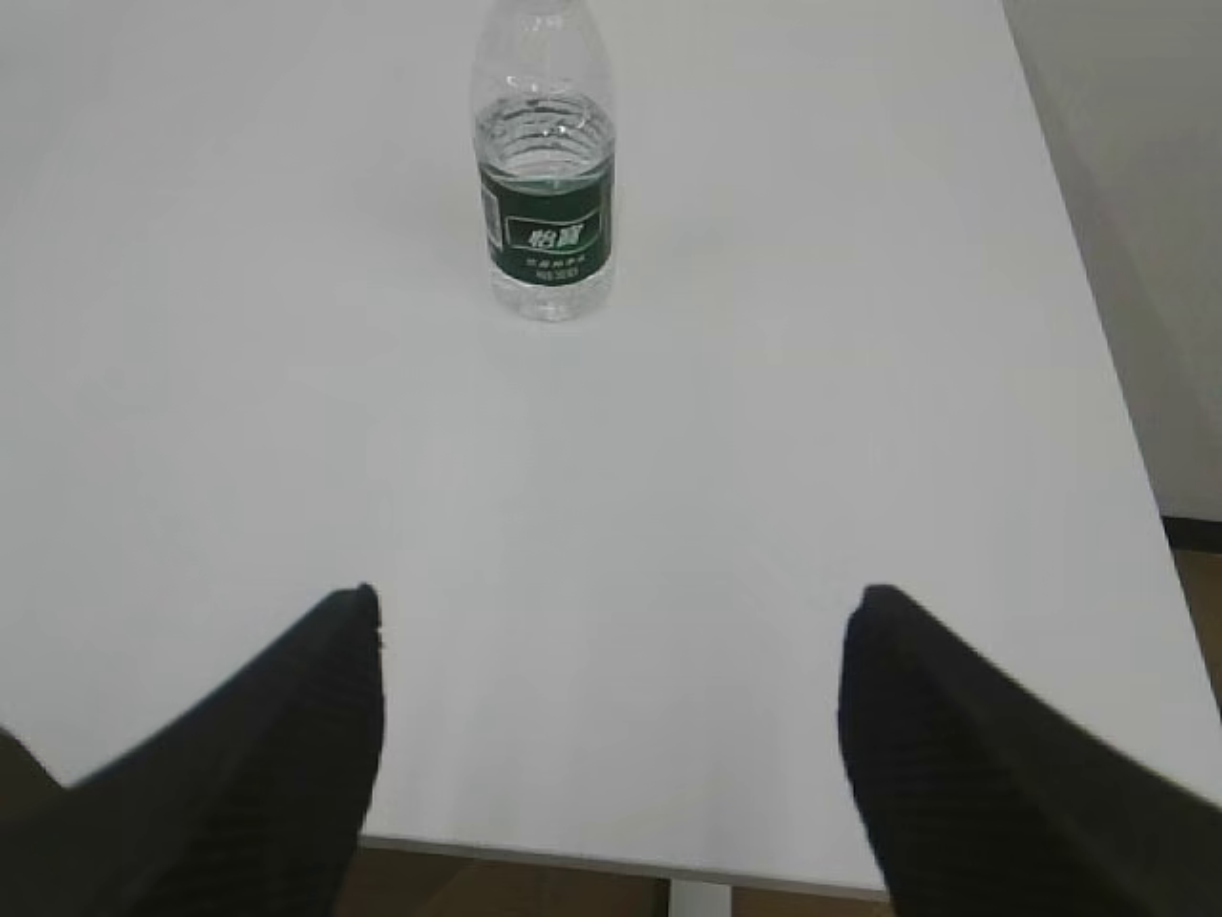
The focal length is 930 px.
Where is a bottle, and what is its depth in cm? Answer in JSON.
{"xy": [541, 85], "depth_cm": 37.6}
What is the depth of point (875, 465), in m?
0.422
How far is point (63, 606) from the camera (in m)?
0.363
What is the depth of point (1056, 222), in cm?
52.5
